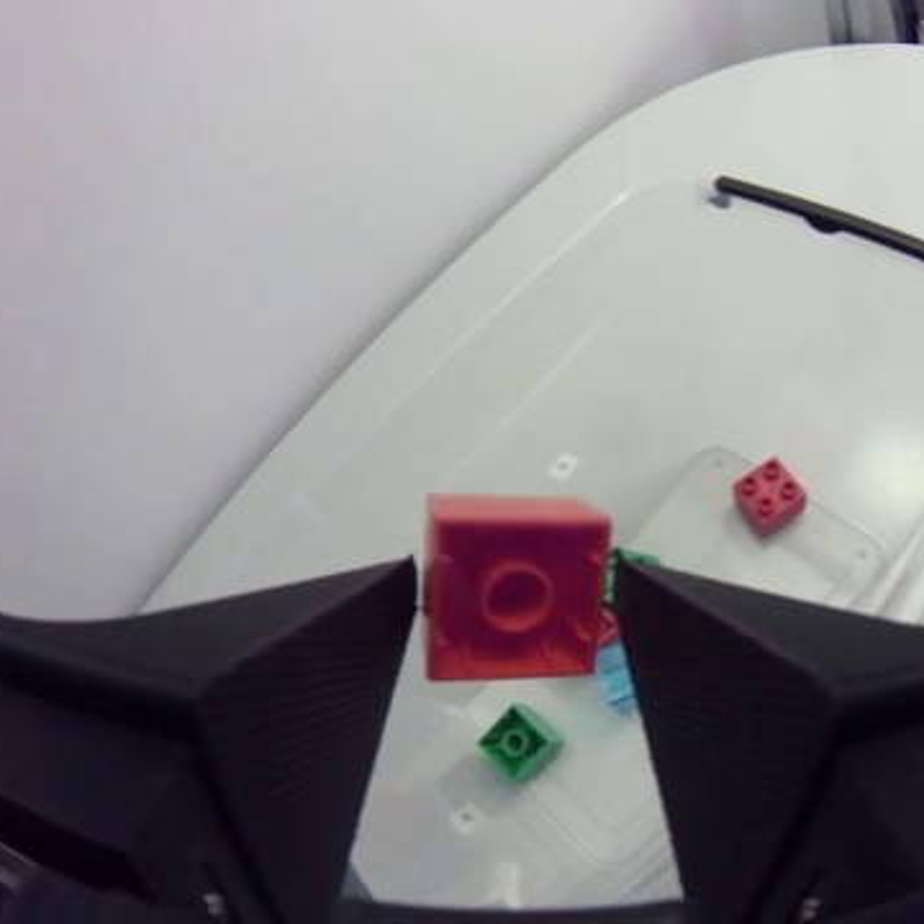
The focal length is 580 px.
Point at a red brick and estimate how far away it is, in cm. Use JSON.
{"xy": [517, 583], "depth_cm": 9.8}
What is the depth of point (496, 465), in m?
0.410
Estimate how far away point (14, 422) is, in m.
0.344
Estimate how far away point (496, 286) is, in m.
0.535
